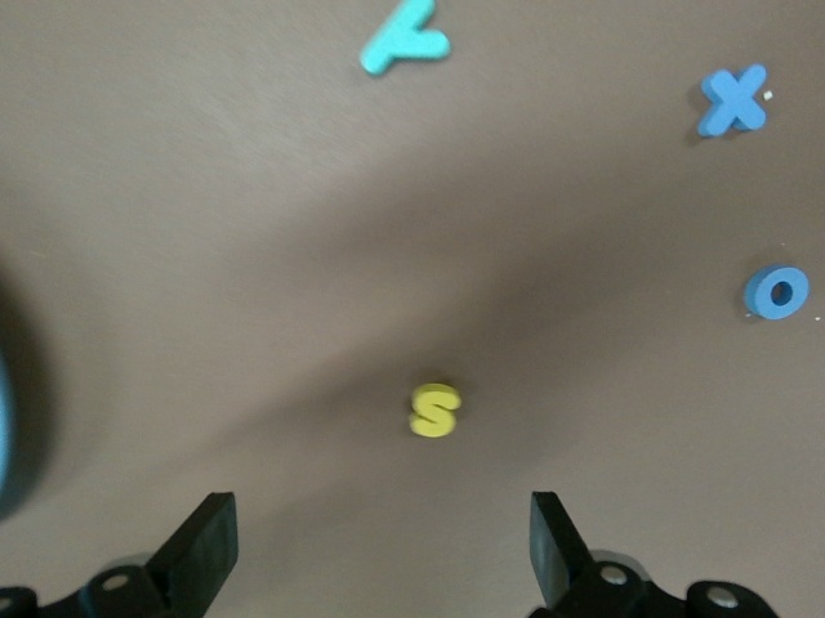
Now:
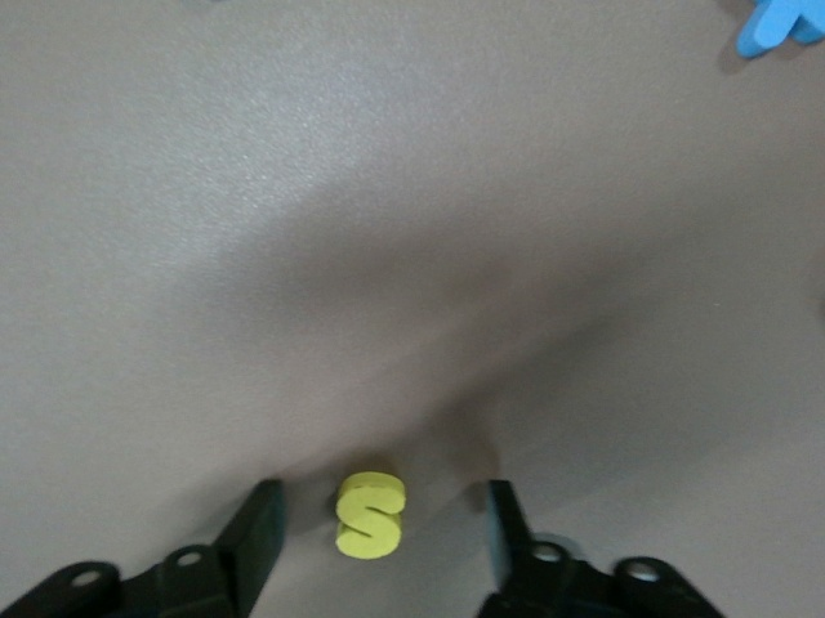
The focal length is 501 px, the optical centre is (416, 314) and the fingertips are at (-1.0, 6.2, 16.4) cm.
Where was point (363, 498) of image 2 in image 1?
[431, 398]
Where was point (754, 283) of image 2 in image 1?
[694, 279]
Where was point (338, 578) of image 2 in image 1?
[411, 448]
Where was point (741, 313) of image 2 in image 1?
[684, 297]
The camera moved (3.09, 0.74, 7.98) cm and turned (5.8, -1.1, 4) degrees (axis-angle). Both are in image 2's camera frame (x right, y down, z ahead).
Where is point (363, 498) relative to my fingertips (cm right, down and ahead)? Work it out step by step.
In image 1: (431, 398)
Lens distortion: small
Corrected for the turn = (431, 398) rotated by (-5.8, 1.1, -4) degrees = (449, 450)
Shift in x = 449 - 363 = 86 px
Pixels from centre = 449 - 416 = 33 px
Depth = (focal length * move right - pixels from centre * move ahead) / shift = (501 * 3.09 - 33 * 7.98) / 86 = (1548.09 - 263.34) / 86 = 1284.75 / 86 = 14.9 cm
Right of the camera = (x - centre x) * depth / focal length = (363 - 416) * 14.9 / 501 = -1.6 cm
Down from the camera = (y - centre y) * depth / focal length = (498 - 314) * 14.9 / 501 = 5.5 cm
Offset = (right, down, depth) - fingertips = (-1.6, 5.5, 14.9) - (-1.0, 6.2, 16.4) = (-0.6, -0.7, -1.5) cm
Would the fingertips close on that exact spot? yes
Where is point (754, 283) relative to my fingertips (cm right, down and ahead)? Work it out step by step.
In image 1: (694, 279)
Lens distortion: small
Corrected for the turn = (694, 279) rotated by (-5.8, 1.1, -4) degrees = (704, 310)
Shift in x = 704 - 754 = -50 px
Pixels from centre = 704 - 416 = 288 px
Depth = (focal length * move right - pixels from centre * move ahead) / shift = (501 * 3.09 - 288 * 7.98) / (-50) = (1548.09 - 2298.24) / (-50) = -750.15 / (-50) = 15.0 cm
Right of the camera = (x - centre x) * depth / focal length = (754 - 416) * 15.0 / 501 = 10.1 cm
Down from the camera = (y - centre y) * depth / focal length = (283 - 314) * 15.0 / 501 = -0.9 cm
Offset = (right, down, depth) - fingertips = (10.1, -0.9, 15.0) - (-1.0, 6.2, 16.4) = (11.1, -7.1, -1.4) cm
Would the fingertips close on that exact spot? no
